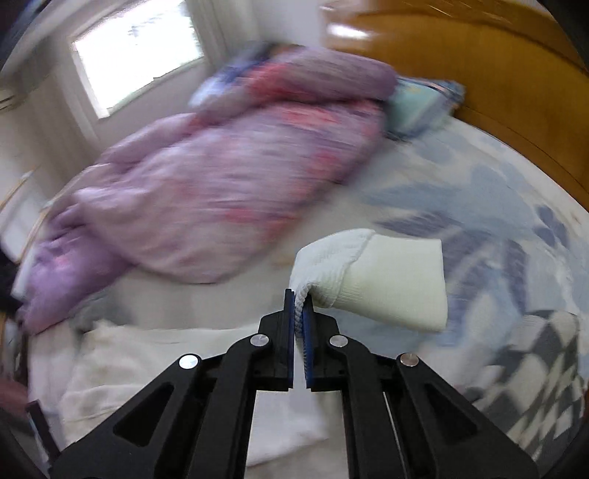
In this picture, how far from the camera is the purple quilt at pixel (x=220, y=192)? (Unit: cm) Roughly is fine. Answer in JSON. -> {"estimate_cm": 43}
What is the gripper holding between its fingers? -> A piece of white cloth
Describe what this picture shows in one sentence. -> A black gripper lifts a piece of white fabric above a bed with a blue floral sheet, a bunched-up pink and purple floral quilt and a wooden headboard.
Estimate depth: the bed at pixel (x=478, y=206). (Unit: cm) Roughly is fine. Answer in JSON. -> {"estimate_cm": 39}
Depth to the spot at pixel (x=182, y=171), please. (Unit: cm) Roughly is fine. Answer in JSON. -> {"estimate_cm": 47}
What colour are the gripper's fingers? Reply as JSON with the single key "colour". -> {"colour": "black"}
